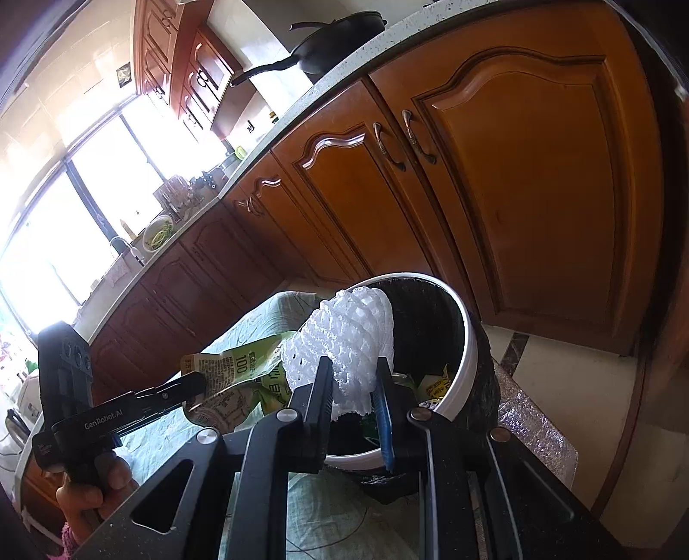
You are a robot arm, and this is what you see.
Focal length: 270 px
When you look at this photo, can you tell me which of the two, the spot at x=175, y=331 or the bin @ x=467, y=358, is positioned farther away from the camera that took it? The spot at x=175, y=331
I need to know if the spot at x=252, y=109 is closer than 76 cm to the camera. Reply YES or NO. NO
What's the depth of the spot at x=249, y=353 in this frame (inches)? 8 in
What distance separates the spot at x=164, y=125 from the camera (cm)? 148 cm
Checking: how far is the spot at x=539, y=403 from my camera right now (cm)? 46 cm
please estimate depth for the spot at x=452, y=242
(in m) 0.54 m
